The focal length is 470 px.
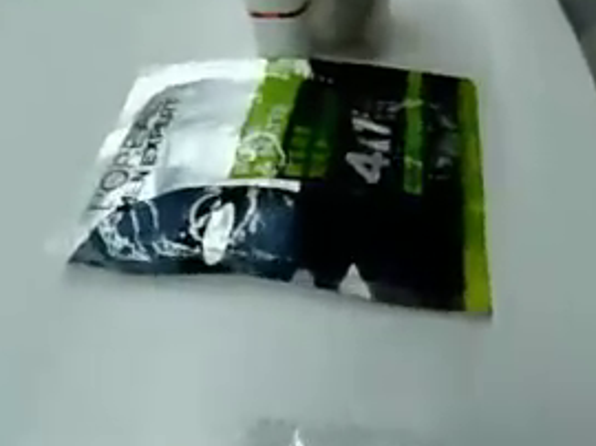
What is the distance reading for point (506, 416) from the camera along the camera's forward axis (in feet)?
0.405

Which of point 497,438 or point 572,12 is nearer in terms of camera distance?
point 497,438

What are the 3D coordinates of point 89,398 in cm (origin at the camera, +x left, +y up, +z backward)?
(6.9, -5.3, -13.4)

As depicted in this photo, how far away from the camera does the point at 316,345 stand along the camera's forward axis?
14.0 cm

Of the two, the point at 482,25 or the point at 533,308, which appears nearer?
the point at 533,308

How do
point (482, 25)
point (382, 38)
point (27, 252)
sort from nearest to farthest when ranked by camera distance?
1. point (27, 252)
2. point (382, 38)
3. point (482, 25)

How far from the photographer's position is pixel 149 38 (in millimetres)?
249

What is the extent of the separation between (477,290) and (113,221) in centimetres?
13.5

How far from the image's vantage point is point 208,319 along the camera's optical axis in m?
0.147

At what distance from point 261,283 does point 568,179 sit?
13.4 cm

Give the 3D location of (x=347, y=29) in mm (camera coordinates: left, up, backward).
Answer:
(-22, 93, -208)

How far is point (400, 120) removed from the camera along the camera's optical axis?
0.192 metres

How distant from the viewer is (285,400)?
131 millimetres

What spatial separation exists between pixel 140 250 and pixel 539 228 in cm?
14.7

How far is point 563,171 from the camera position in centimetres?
17.9

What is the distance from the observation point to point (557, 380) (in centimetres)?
12.8

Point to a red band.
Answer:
(279, 14)

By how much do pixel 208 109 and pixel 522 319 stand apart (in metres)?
0.153
